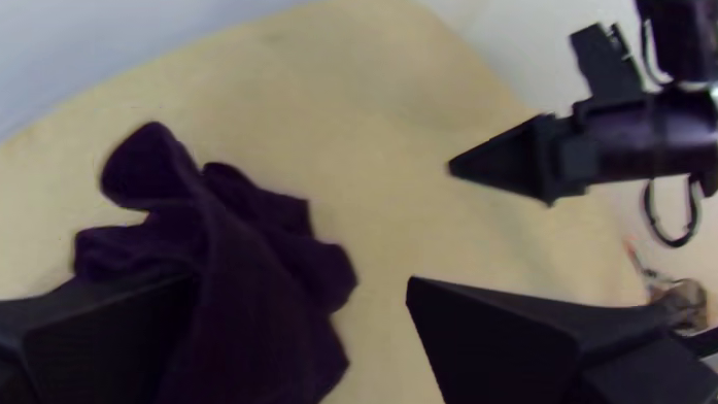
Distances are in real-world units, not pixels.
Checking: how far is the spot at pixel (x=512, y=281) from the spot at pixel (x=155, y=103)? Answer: 416 millimetres
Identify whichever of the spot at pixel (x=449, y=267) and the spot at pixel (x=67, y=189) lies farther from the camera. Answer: the spot at pixel (x=449, y=267)
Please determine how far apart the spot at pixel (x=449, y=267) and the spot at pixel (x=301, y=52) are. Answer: 288 millimetres
